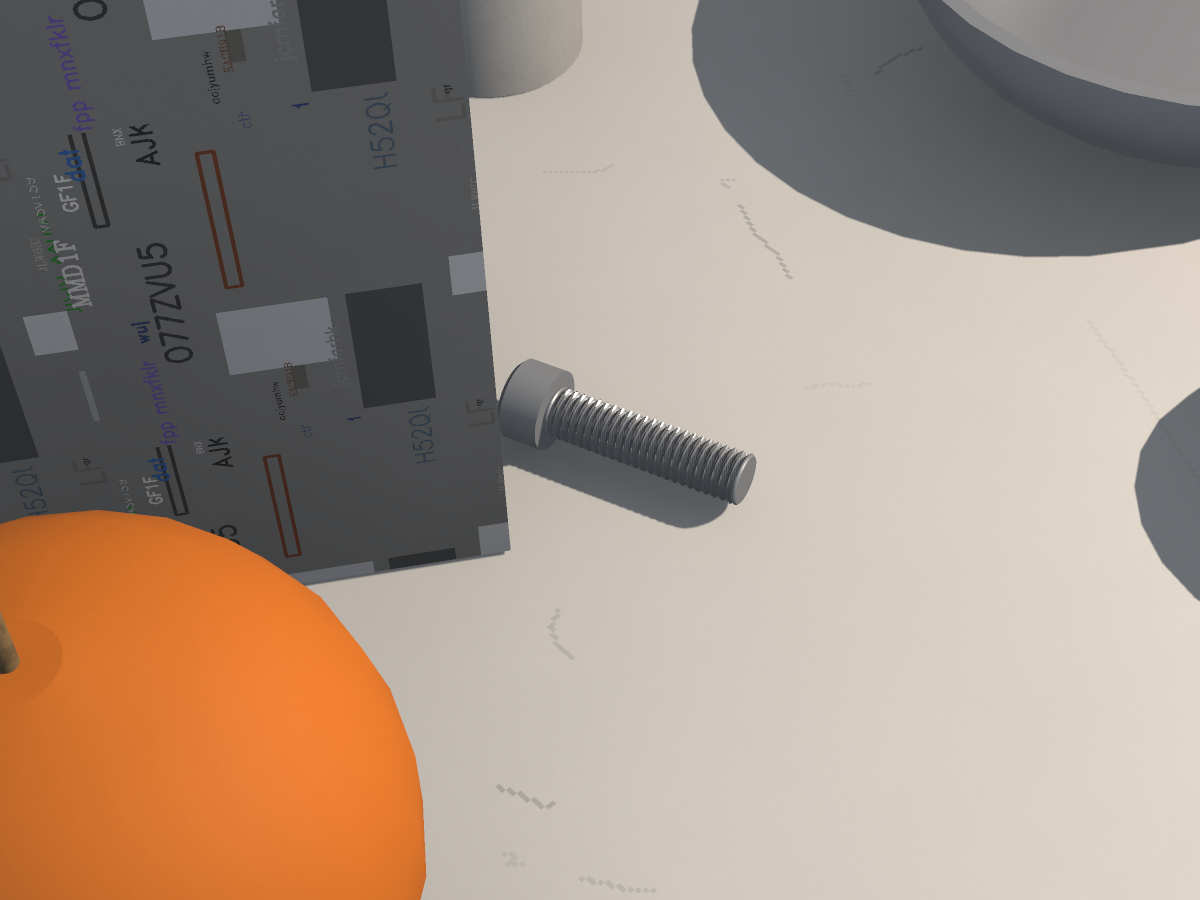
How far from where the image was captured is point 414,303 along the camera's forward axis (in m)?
0.249

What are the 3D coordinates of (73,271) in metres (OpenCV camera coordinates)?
(-0.062, -0.021, 0.235)

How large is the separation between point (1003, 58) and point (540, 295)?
3.24 inches

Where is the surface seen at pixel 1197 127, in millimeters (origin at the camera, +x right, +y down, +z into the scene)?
(91, -49, 306)

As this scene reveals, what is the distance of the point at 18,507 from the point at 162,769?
0.085 metres

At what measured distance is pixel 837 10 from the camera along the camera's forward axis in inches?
14.71

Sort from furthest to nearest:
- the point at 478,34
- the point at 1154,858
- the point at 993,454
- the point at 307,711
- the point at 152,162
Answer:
1. the point at 478,34
2. the point at 993,454
3. the point at 1154,858
4. the point at 152,162
5. the point at 307,711

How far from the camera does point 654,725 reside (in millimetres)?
267

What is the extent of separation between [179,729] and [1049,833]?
0.118 m

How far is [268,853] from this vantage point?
0.626 ft

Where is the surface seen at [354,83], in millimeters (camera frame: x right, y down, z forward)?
(-27, -41, 223)

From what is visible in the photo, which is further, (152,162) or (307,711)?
(152,162)

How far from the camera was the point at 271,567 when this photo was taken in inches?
8.61

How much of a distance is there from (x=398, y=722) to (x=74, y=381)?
0.065m

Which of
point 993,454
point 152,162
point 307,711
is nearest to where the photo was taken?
point 307,711

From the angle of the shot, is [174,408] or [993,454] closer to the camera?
[174,408]

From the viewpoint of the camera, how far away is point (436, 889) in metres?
0.252

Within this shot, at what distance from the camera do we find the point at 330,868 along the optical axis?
0.644ft

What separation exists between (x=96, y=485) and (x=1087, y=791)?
0.442 feet

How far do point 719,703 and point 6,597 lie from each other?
0.344ft

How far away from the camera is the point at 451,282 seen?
0.247 m

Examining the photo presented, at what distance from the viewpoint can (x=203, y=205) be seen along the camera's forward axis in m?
0.232

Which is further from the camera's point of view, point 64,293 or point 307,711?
point 64,293
